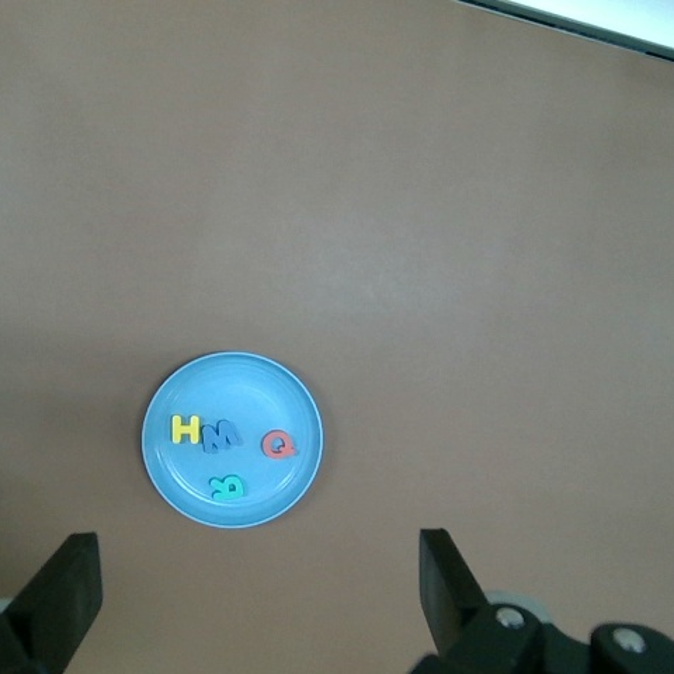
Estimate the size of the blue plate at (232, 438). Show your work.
Real span ≈ 19.8 cm
Edges: (142, 440), (322, 440)
Apparent span = 322 - 142 = 180 px
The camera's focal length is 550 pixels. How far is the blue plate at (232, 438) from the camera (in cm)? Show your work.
Distance = focal length * real span / apparent span = 550 * 19.8 / 180 = 60.5 cm
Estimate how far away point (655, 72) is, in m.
0.62
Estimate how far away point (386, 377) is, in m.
0.63
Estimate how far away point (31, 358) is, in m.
0.60
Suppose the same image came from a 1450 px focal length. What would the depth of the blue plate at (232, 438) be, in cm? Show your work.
Distance = focal length * real span / apparent span = 1450 * 19.8 / 180 = 159.5 cm
